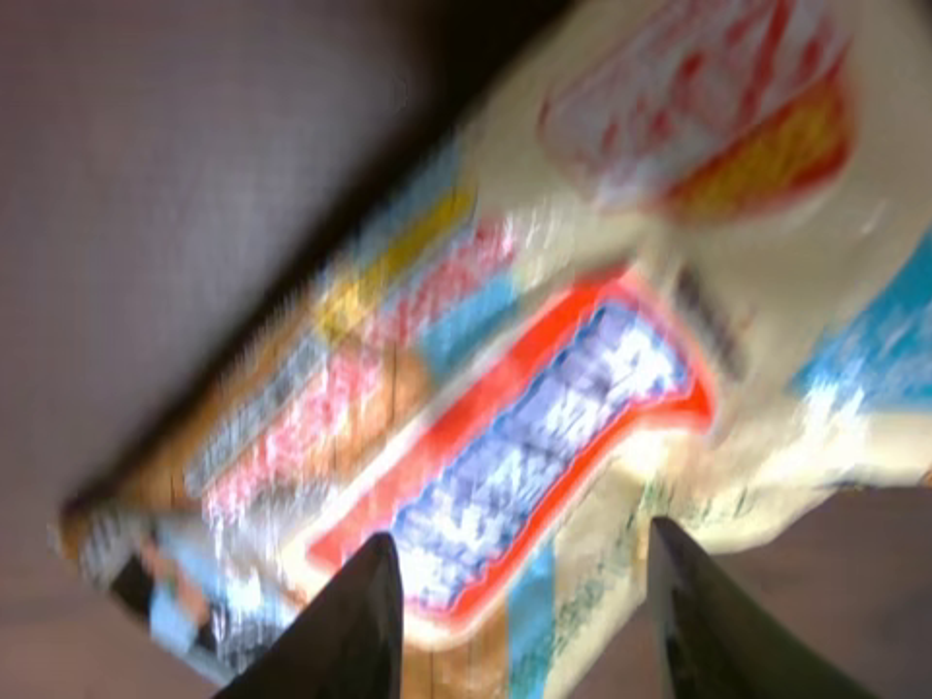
Along the tool axis, the snack bag near x=501, y=395 sits beyond the tool tip by 3.2 centimetres.
The horizontal offset in the image from the tool tip to the snack bag near x=501, y=395 is 0.1 centimetres to the left.
The tool-frame vertical offset from the gripper line to the snack bag near x=501, y=395 comes out to 1.4 centimetres up.
